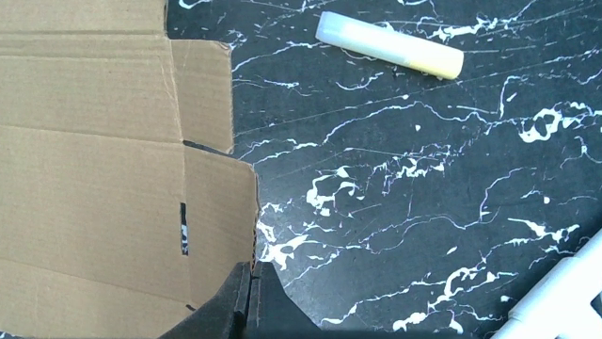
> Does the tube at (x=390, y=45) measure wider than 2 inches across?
No
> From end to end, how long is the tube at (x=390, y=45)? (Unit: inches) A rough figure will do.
5
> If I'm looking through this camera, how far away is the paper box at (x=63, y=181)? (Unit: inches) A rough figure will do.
9
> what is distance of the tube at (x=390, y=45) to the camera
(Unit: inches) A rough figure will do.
12
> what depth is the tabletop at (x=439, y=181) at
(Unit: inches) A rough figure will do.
13
